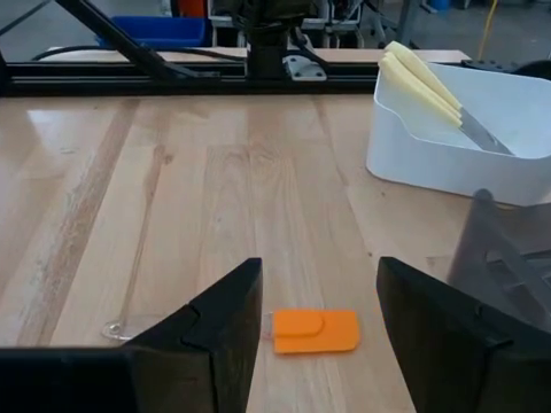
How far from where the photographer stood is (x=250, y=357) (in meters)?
0.087

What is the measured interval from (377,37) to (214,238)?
2.956 meters

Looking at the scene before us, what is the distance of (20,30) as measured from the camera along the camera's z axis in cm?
278.7

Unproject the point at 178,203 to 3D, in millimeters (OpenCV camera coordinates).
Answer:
(-90, -3, 349)

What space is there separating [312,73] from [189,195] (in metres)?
0.279

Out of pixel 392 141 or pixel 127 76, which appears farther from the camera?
pixel 127 76

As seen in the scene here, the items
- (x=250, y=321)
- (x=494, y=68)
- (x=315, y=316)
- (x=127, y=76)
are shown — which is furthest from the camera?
(x=494, y=68)

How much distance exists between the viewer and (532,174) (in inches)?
13.05

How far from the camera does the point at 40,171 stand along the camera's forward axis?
376mm

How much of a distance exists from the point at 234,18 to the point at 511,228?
1.327ft

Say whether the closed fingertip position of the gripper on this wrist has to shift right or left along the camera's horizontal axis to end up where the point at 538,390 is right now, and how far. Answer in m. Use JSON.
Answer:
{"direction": "right", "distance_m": 0.021}

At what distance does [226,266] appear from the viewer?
0.970ft

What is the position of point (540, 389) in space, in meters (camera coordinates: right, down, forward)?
(0.034, 0.024, 0.047)

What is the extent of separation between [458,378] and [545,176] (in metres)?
0.347

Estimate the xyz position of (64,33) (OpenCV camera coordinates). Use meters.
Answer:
(-1.540, -1.263, 2.737)

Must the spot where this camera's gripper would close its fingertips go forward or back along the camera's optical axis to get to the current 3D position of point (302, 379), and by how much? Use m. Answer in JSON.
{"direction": "forward", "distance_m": 0.123}

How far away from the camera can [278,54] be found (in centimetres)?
50.5

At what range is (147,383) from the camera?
0.124ft

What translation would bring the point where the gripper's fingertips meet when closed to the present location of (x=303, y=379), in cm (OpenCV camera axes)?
(0.5, 8.9, 12.3)

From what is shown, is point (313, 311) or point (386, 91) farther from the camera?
point (386, 91)

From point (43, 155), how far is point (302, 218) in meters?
0.285

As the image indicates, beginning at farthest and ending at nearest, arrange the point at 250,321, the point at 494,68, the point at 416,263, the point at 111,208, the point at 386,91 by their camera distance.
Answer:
the point at 494,68, the point at 386,91, the point at 111,208, the point at 416,263, the point at 250,321

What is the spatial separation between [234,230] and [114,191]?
0.422 ft

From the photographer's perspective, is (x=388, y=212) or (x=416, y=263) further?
(x=388, y=212)

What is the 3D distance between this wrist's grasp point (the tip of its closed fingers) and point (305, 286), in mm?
181

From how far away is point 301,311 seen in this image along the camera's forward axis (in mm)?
261

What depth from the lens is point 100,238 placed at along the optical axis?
31.3 centimetres
